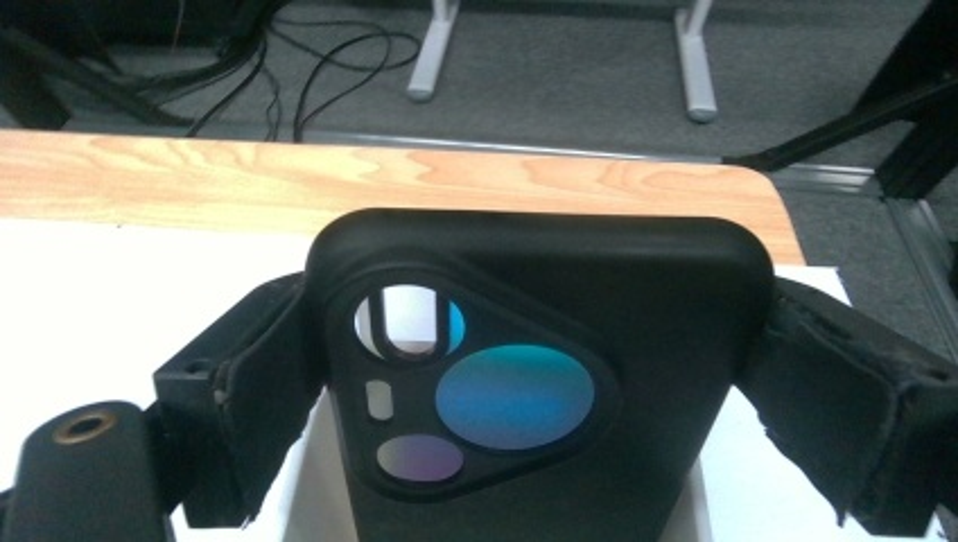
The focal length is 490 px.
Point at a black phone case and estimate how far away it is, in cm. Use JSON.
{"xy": [541, 373], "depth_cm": 8.6}
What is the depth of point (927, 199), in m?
1.146
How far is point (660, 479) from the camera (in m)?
0.099
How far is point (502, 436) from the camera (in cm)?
9.3
